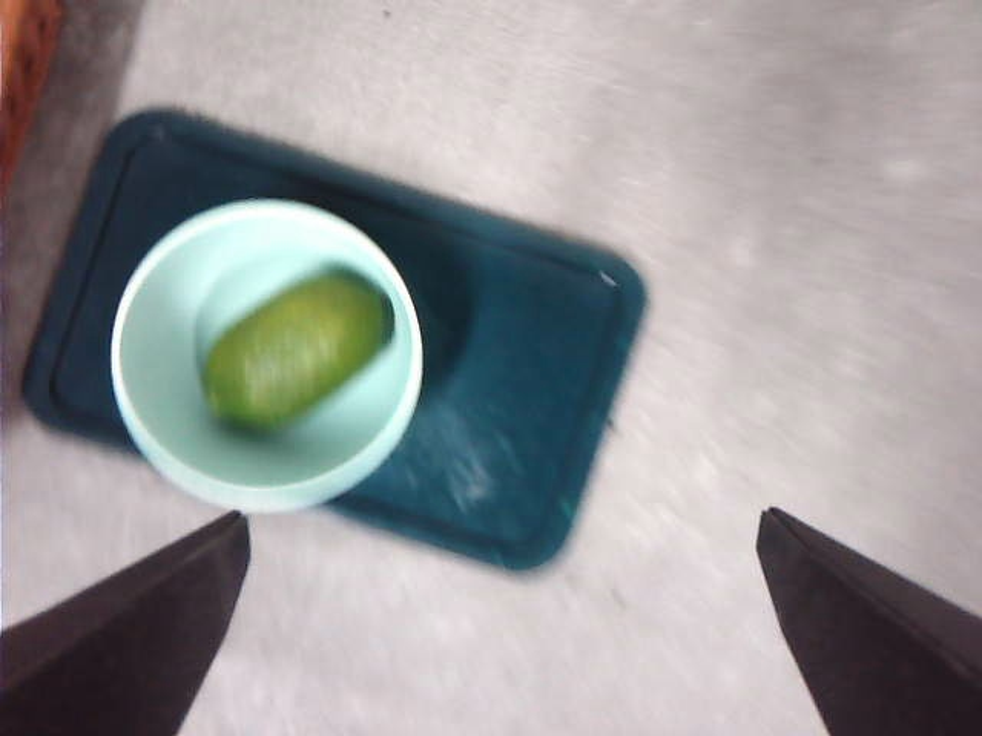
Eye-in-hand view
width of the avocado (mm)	45
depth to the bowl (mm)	274
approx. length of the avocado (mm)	87
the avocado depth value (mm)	282
